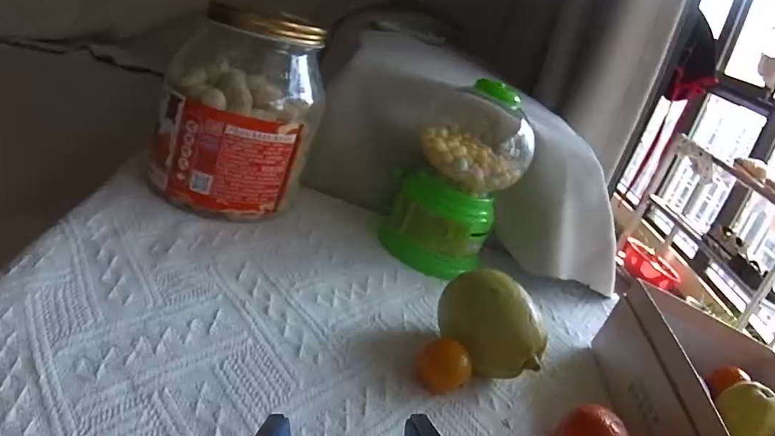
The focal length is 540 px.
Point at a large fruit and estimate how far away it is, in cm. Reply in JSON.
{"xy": [489, 312], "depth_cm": 29.9}
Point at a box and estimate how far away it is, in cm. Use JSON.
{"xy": [654, 348], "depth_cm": 31.5}
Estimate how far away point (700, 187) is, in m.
2.314
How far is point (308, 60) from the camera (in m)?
0.355
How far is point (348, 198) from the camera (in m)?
0.466
